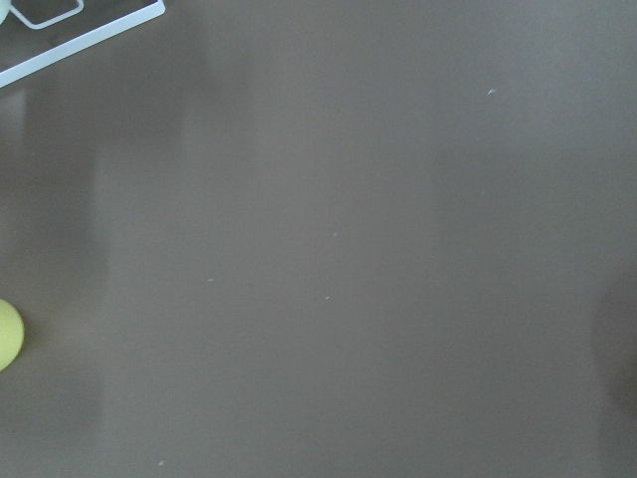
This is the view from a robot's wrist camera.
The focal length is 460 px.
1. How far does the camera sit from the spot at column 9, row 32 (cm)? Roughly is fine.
36 centimeters.
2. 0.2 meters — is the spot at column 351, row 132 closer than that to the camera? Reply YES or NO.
NO.
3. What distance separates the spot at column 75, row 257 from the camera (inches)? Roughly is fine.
14 inches.
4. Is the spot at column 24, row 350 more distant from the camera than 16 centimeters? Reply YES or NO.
YES.
